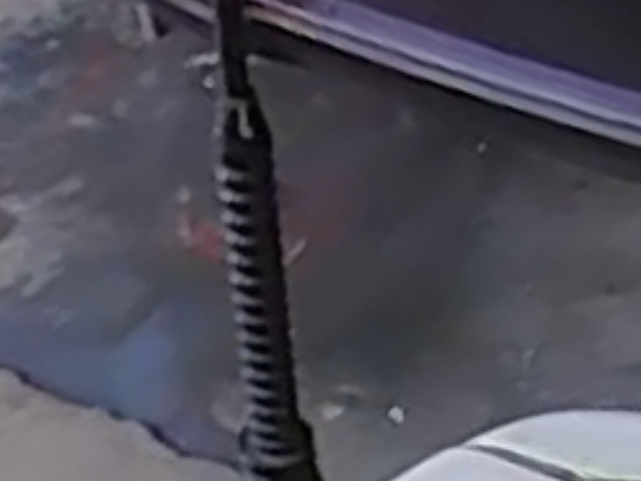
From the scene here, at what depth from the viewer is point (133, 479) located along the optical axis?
198.8 centimetres

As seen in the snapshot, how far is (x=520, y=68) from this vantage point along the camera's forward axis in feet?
5.57

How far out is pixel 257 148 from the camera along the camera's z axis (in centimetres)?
59.6

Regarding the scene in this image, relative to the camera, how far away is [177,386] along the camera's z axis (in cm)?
224.8

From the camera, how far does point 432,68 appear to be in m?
1.77

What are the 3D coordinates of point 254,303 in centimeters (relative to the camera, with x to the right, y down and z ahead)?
(-2.5, 2.4, 64.8)

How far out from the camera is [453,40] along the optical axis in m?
1.73

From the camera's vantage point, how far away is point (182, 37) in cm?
271.8

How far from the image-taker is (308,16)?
1827mm

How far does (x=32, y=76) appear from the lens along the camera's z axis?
262.7 centimetres
